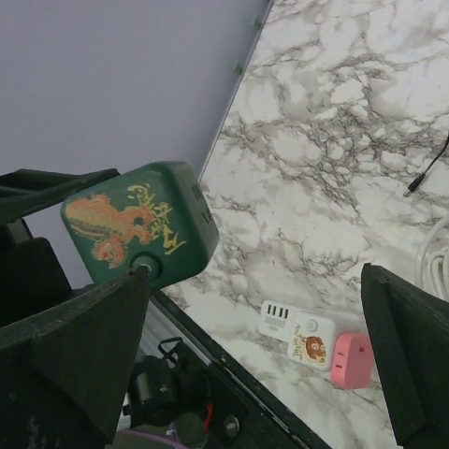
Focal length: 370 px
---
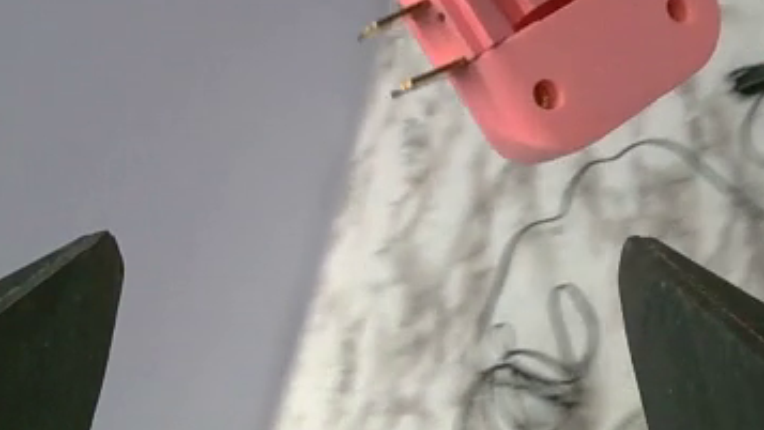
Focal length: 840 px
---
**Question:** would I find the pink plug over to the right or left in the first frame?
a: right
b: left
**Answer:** a

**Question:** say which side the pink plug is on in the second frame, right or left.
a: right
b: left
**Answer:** a

